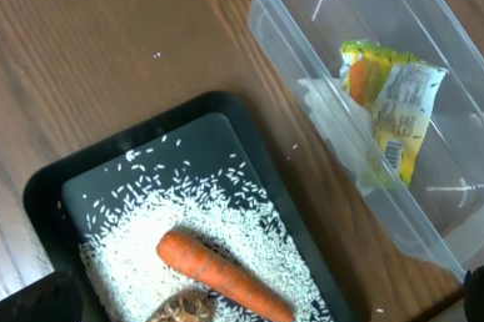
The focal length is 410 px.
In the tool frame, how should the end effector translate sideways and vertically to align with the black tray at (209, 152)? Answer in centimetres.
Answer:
The alignment correction needed for the black tray at (209, 152) in the gripper's frame is 5.9 cm left and 9.9 cm down.
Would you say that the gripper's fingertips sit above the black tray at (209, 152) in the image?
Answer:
No.
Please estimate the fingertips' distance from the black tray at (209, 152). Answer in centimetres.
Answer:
The black tray at (209, 152) sits 28.8 cm from the gripper's fingertips.
